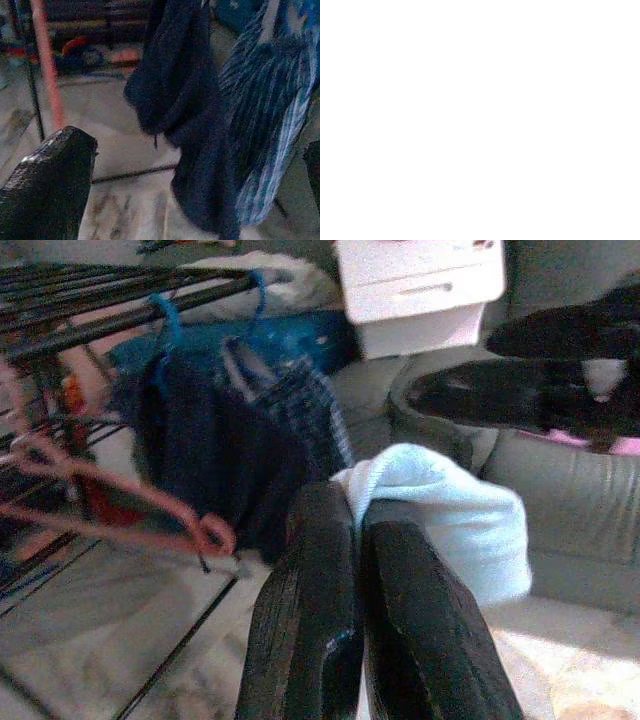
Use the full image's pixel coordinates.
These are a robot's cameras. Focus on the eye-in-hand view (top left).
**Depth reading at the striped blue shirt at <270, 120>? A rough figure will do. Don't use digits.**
Forty-five centimetres

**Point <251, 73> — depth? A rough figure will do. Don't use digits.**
Forty-eight centimetres

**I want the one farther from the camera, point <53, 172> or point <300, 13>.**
Point <300, 13>

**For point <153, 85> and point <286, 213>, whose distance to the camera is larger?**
Point <286, 213>

